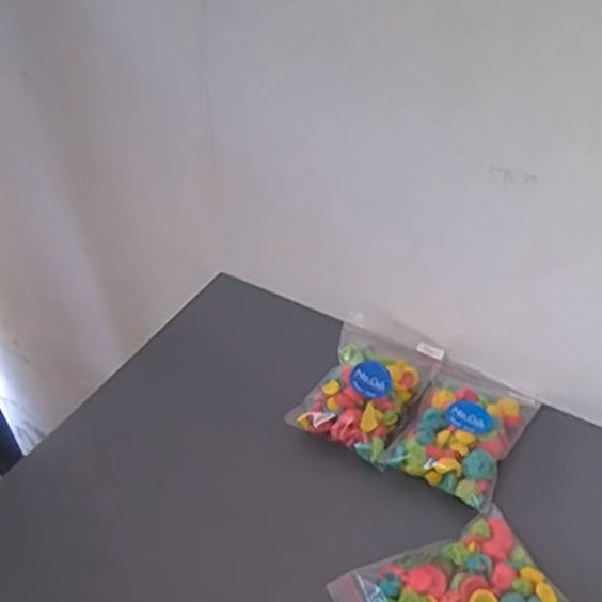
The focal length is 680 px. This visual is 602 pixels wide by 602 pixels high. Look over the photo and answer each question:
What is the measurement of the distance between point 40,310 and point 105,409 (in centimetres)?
54.6

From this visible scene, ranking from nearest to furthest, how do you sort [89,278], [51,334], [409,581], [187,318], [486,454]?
[409,581] → [486,454] → [187,318] → [89,278] → [51,334]

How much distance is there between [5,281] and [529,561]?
2.631ft

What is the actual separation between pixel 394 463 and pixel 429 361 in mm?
102

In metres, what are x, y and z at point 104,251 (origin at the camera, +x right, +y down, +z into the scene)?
(-0.252, -0.064, 0.872)

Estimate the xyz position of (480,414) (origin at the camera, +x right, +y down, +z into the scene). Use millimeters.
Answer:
(121, 77, 459)

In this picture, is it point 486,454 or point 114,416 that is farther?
point 114,416

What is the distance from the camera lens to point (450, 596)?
37.4cm

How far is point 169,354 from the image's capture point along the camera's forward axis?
0.530 metres

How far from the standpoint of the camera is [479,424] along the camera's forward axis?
45.2cm

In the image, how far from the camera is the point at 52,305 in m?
0.974

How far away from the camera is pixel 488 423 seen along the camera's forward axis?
0.455 m

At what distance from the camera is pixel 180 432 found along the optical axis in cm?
48.3

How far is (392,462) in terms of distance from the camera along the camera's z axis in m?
0.443

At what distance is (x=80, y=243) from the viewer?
0.864 metres

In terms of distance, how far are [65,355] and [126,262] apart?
0.252 metres

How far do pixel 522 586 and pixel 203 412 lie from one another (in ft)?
0.779

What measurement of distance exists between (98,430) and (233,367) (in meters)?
0.106

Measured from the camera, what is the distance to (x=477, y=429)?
44.8cm

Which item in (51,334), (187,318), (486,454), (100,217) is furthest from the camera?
(51,334)

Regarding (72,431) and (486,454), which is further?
(72,431)

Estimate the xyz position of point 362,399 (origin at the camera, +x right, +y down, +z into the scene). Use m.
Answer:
(0.042, 0.068, 0.471)
